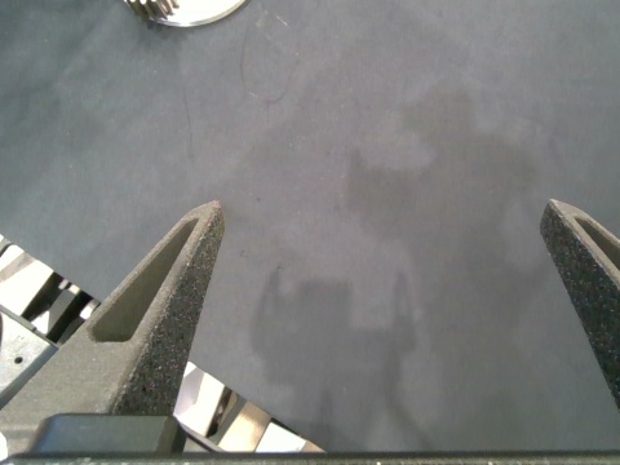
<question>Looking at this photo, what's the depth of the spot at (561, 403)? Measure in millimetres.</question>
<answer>330 mm</answer>
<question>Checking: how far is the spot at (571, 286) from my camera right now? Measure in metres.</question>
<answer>0.106 m</answer>
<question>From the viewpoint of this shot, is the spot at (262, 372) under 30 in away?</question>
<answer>Yep</answer>
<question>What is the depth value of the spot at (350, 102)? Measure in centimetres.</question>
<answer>35.7 cm</answer>
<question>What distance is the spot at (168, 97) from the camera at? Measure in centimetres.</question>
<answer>36.3 cm</answer>
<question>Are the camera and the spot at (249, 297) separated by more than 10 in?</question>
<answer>Yep</answer>
